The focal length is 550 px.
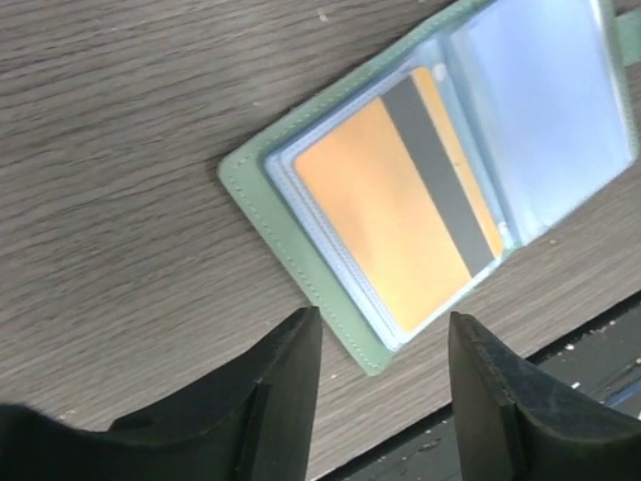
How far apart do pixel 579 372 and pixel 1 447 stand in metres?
0.30

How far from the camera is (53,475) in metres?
0.04

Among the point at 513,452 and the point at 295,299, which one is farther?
the point at 295,299

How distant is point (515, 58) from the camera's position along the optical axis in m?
0.19

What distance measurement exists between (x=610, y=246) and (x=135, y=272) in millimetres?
216

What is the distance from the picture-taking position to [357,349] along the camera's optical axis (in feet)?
0.69

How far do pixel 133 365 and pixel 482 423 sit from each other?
0.13 m

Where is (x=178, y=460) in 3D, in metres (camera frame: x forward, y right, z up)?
(0.050, -0.012, -0.020)

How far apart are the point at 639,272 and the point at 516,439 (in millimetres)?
255

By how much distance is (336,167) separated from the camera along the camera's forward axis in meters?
0.17

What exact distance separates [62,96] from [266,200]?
6.0 cm

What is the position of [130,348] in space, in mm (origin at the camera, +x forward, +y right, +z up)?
(180, -59, -34)

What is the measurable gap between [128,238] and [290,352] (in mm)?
81

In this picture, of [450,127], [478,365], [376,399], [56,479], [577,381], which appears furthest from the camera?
[577,381]

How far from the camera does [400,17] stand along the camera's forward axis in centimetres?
17.5

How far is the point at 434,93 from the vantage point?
0.586ft

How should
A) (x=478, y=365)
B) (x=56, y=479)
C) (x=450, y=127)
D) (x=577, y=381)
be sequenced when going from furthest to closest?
(x=577, y=381) > (x=450, y=127) > (x=478, y=365) > (x=56, y=479)

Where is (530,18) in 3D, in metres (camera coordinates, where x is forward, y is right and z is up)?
(0.184, 0.074, 0.078)

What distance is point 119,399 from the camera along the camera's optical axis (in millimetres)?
185

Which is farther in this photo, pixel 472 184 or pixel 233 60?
pixel 472 184

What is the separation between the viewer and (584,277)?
10.09 inches

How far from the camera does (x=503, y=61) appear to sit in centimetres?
18.5

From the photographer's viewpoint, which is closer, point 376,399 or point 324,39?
point 324,39
